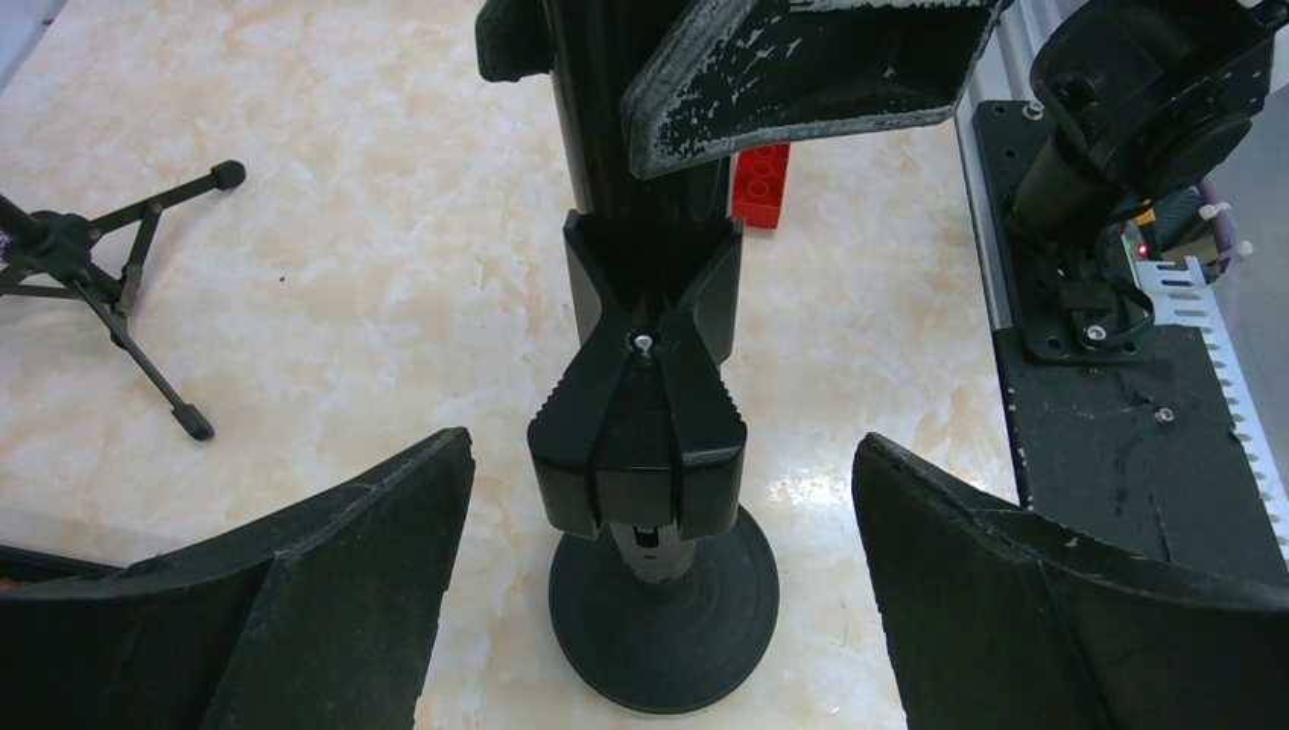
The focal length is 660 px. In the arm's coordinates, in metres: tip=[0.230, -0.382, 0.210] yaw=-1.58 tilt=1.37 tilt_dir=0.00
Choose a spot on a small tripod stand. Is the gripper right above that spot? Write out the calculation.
Small tripod stand: pixel (46, 239)
Going straight down, the gripper lands at: (655, 450)
Error right in the picture: about -0.323 m
Error up in the picture: about 0.164 m
Picture right, in the arm's axes = (cos(yaw), sin(yaw)) = (cos(-1.58), sin(-1.58)) = (-0.009, -1.000)
Picture up, in the arm's axes = (-sin(yaw), cos(yaw)) = (1.000, -0.009)
Move = error right * picture right + error up * picture up = -0.323 * (-0.009, -1.000) + 0.164 * (1.000, -0.009) = (0.167, 0.322) m
New position = tip + move = (0.230, -0.382) + (0.167, 0.322) = (0.397, -0.060) m
Length of the move = sqrt(0.167^2 + 0.322^2) = 0.363 m
Lined up (within 0.02 m)? 0.363 >= 0.02, so no
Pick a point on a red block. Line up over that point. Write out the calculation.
Red block: pixel (771, 166)
Going straight down, the gripper lands at: (655, 450)
Error right in the picture: about 0.063 m
Error up in the picture: about 0.251 m
Picture right, in the arm's axes = (cos(yaw), sin(yaw)) = (cos(-1.58), sin(-1.58)) = (-0.009, -1.000)
Picture up, in the arm's axes = (-sin(yaw), cos(yaw)) = (1.000, -0.009)
Move = error right * picture right + error up * picture up = 0.063 * (-0.009, -1.000) + 0.251 * (1.000, -0.009) = (0.250, -0.065) m
New position = tip + move = (0.230, -0.382) + (0.250, -0.065) = (0.480, -0.447) m
Length of the move = sqrt(0.250^2 + (-0.065)^2) = 0.258 m
Lined up to begin with (within 0.02 m)? 0.258 >= 0.02, so no
